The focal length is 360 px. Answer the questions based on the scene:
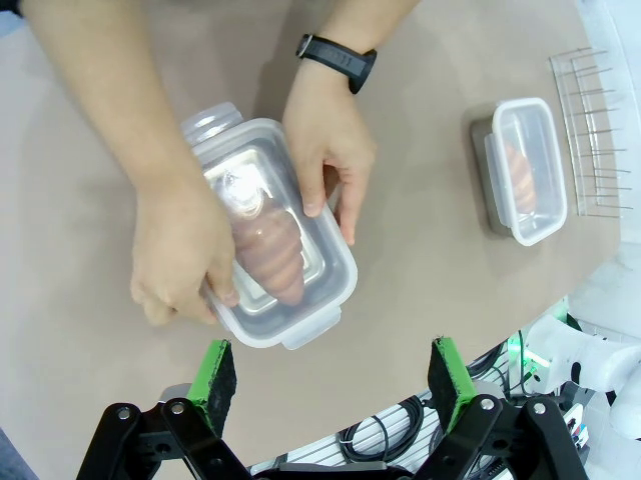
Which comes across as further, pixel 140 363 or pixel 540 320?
pixel 540 320

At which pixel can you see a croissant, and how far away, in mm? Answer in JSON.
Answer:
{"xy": [268, 251], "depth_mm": 331}

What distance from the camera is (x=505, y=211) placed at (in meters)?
0.42

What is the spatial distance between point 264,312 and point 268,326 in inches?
0.85

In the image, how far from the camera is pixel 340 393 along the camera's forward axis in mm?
433

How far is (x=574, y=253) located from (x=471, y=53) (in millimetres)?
412

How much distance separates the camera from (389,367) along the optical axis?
1.481ft

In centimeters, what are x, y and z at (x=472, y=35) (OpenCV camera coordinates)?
(21.8, -30.2, 43.1)

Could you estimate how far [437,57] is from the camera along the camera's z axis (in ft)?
1.36

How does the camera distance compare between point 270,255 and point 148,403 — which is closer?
point 270,255

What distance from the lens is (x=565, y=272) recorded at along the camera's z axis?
562mm

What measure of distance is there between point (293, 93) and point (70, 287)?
0.29m

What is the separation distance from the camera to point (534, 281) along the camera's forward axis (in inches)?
20.87

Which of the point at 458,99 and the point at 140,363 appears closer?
the point at 140,363

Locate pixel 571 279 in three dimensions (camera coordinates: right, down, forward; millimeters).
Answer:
(476, 66, 573)

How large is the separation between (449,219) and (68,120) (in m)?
0.46

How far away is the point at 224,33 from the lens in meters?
0.33

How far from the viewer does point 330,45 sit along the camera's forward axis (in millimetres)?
249
